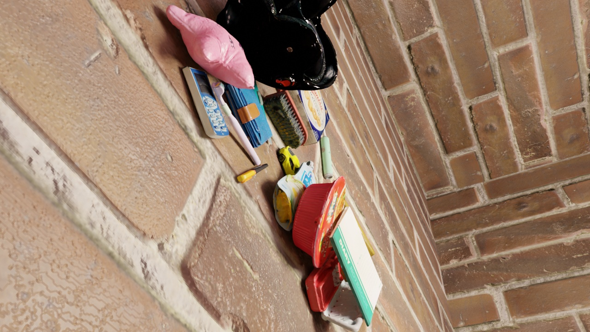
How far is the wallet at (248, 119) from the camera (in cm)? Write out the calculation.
Opposite edges: (238, 88), (257, 147)
Physical size parallel to the image plane ≈ 12.3 cm
Size in the image = sqrt((257 - 238)^2 + (147 - 88)^2) = 62 px
Focal length ≈ 420 px
Distance from the camera = focal length * physical size / size in the image = 420 * 12.3 / 62 = 83.3 cm
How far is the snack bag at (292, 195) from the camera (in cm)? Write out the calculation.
Opposite edges: (311, 161), (278, 224)
Physical size parallel to the image plane ≈ 15.1 cm
Size in the image = sqrt((311 - 278)^2 + (224 - 161)^2) = 71 px
Distance from the camera = focal length * physical size / size in the image = 420 * 15.1 / 71 = 89.3 cm
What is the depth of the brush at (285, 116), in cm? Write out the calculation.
Opposite edges: (273, 93), (298, 146)
Physical size parallel to the image plane ≈ 13.8 cm
Size in the image = sqrt((298 - 273)^2 + (146 - 93)^2) = 59 px
Distance from the camera = focal length * physical size / size in the image = 420 * 13.8 / 59 = 98.2 cm
